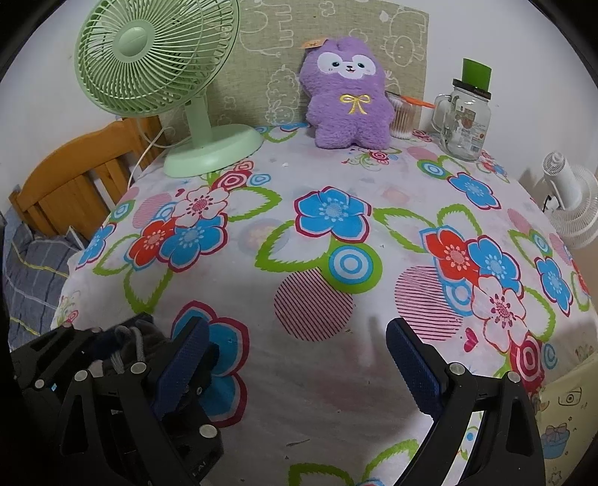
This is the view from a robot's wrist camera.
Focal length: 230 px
Query: the depth at point (437,211)?
[A] 107 mm [B] 213 mm
Result: [B]
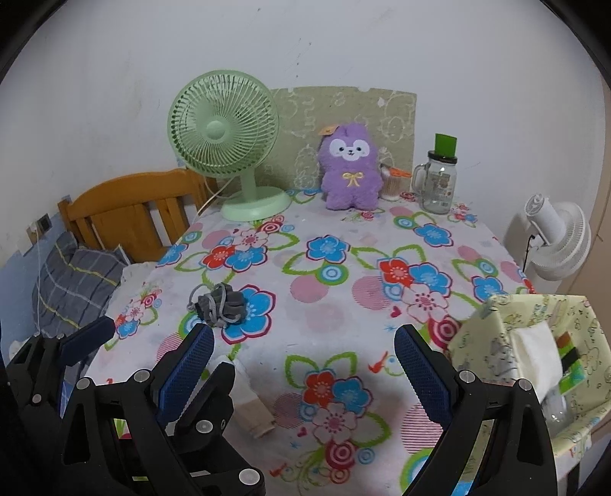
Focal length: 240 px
Query: the depth at point (191,276)?
[A] 857 mm [B] 359 mm [C] 232 mm [D] 555 mm
Result: [B]
